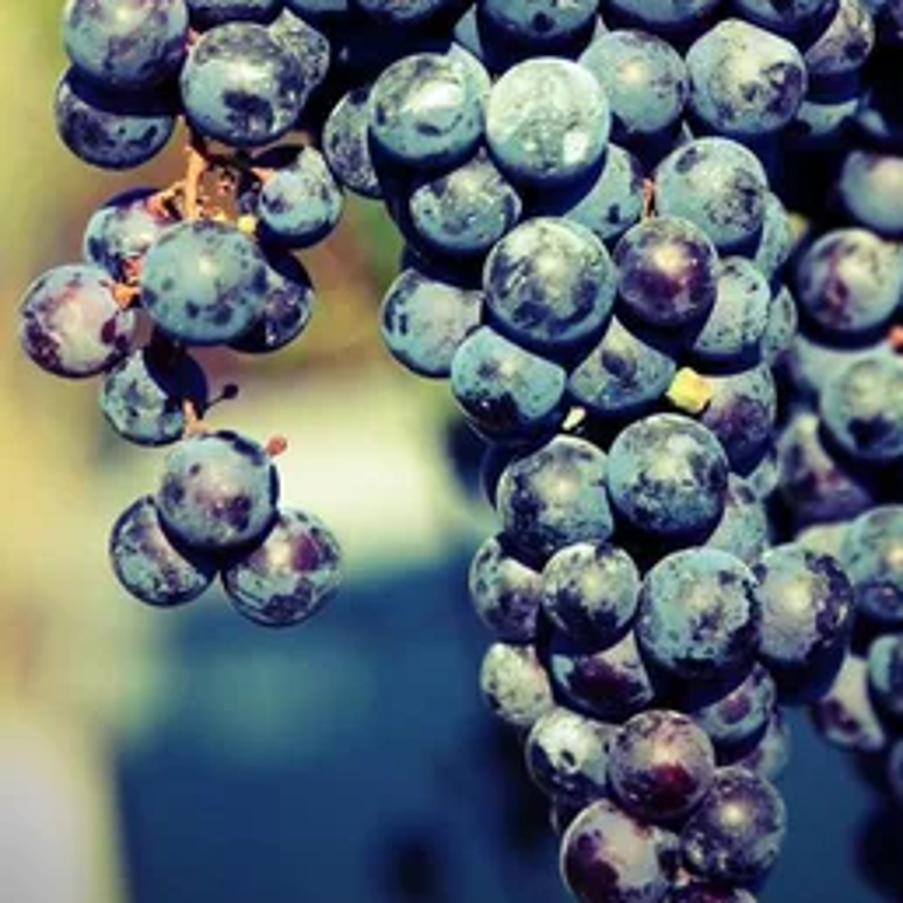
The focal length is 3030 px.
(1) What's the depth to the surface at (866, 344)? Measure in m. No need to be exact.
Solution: 0.38 m
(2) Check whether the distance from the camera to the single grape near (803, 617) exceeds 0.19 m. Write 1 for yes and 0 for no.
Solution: 1
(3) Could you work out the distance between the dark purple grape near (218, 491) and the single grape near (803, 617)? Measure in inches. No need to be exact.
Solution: 3 in
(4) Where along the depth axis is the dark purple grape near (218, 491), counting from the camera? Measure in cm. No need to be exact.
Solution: 33 cm
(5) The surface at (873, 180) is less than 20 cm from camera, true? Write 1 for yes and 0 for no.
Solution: 0
